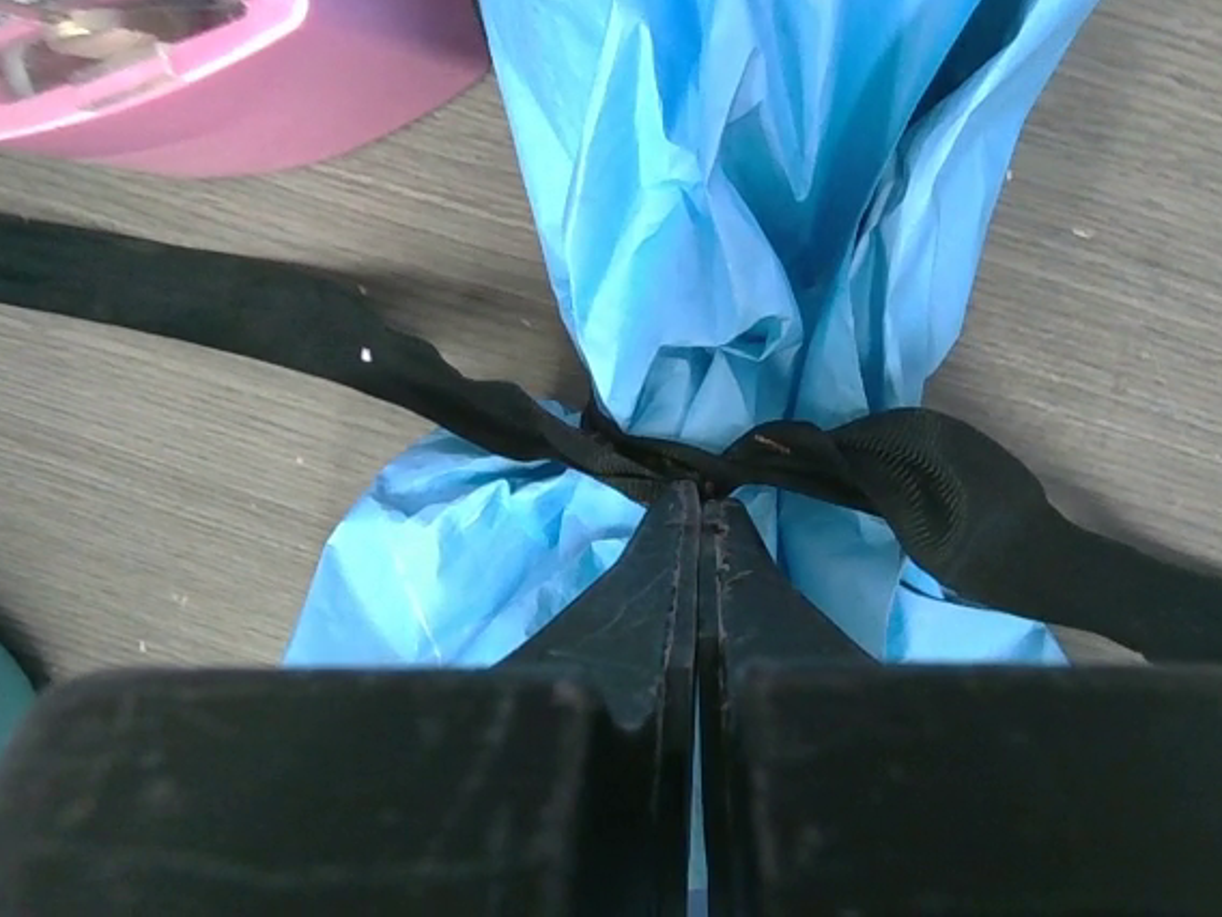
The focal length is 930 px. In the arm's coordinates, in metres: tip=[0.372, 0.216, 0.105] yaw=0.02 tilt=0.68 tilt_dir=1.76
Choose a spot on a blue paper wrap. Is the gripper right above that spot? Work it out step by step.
Blue paper wrap: at (779, 46)
Spot straight below the gripper: (754, 396)
Error right in the picture ~ 0.011 m
Error up in the picture ~ 0.072 m
Picture right, in the arm's axes = (cos(yaw), sin(yaw)) = (cos(0.02), sin(0.02)) = (1.000, 0.020)
Picture up, in the arm's axes = (-sin(yaw), cos(yaw)) = (-0.020, 1.000)
Move = error right * picture right + error up * picture up = 0.011 * (1.000, 0.020) + 0.072 * (-0.020, 1.000) = (0.010, 0.072) m
New position = tip + move = (0.372, 0.216) + (0.010, 0.072) = (0.382, 0.288) m
Distance to move = sqrt(0.010**2 + 0.072**2) = 0.073 m
Lined up (within 0.02 m)? 0.073 >= 0.02, so no
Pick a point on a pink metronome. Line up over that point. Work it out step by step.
Pink metronome: at (173, 29)
Spot straight below the gripper: (754, 396)
Error right in the picture ~ -0.097 m
Error up in the picture ~ 0.078 m
Picture right, in the arm's axes = (cos(yaw), sin(yaw)) = (cos(0.02), sin(0.02)) = (1.000, 0.020)
Picture up, in the arm's axes = (-sin(yaw), cos(yaw)) = (-0.020, 1.000)
Move = error right * picture right + error up * picture up = -0.097 * (1.000, 0.020) + 0.078 * (-0.020, 1.000) = (-0.099, 0.076) m
New position = tip + move = (0.372, 0.216) + (-0.099, 0.076) = (0.273, 0.292) m
Distance to move = sqrt((-0.099)**2 + 0.076**2) = 0.125 m
Lined up already (within 0.02 m)? 0.125 >= 0.02, so no
